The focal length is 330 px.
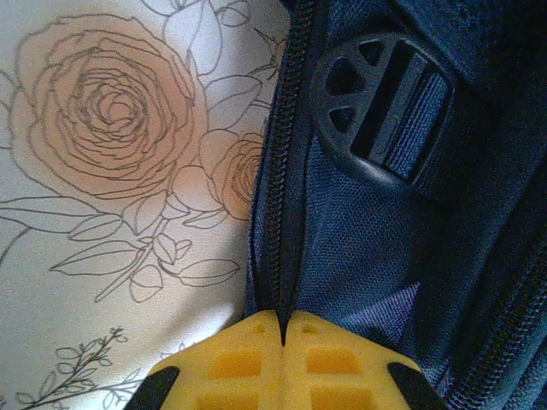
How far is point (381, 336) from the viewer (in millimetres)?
117

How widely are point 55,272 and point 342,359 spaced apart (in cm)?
6.4

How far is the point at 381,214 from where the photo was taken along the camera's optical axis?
0.110 metres

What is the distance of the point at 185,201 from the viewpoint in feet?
0.288

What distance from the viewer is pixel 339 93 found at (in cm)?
9.4

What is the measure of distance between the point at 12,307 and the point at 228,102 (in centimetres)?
6.7

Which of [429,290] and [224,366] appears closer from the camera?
[224,366]

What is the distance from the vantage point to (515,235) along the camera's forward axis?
92mm

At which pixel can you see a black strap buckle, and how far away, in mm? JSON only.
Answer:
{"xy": [385, 111], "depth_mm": 98}

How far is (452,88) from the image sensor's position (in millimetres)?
102

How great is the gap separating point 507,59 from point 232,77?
0.083m

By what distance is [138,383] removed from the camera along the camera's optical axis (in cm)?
8.9

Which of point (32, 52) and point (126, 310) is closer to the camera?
point (32, 52)

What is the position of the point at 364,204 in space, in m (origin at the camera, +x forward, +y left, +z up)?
(0.108, -0.029, 0.000)

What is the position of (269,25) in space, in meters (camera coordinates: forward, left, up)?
(0.094, 0.002, 0.051)

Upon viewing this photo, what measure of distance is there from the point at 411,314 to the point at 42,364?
10.9 centimetres

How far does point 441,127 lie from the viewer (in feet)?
0.345

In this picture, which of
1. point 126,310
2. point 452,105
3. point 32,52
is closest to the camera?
point 32,52
